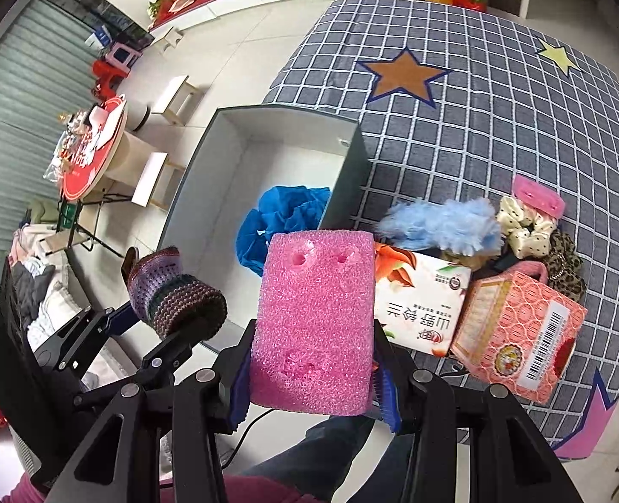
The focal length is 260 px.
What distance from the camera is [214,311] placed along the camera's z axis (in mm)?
169

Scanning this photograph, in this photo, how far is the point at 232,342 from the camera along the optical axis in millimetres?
299

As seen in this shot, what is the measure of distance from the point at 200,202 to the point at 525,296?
15.09 inches

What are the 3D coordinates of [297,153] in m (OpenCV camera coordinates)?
(-0.017, -0.142, 0.364)

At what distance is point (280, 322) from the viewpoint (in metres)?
0.097

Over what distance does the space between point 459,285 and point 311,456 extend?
1.223 feet

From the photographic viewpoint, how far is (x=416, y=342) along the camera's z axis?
0.223 m

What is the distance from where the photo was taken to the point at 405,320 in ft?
0.749

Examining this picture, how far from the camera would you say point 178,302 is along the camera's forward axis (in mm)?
151

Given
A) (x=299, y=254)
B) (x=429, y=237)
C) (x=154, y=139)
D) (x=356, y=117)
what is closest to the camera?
(x=299, y=254)

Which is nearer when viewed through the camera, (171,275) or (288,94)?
(171,275)

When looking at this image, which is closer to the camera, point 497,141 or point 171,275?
point 171,275

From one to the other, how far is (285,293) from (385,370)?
0.048 metres

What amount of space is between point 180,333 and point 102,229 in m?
2.020

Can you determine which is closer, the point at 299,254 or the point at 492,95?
the point at 299,254

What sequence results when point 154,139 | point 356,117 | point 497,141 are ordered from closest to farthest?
point 497,141 < point 356,117 < point 154,139

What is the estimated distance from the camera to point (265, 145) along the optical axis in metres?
0.383

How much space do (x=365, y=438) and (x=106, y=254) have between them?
184.8 cm

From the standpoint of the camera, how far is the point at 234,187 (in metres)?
0.390

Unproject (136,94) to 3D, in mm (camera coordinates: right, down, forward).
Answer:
(-1686, -1542, 1806)

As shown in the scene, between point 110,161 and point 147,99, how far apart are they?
1.222 meters

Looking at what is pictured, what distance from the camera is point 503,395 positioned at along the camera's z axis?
5.8 centimetres

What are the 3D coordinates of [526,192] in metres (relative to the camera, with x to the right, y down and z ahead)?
(0.251, -0.070, 0.222)
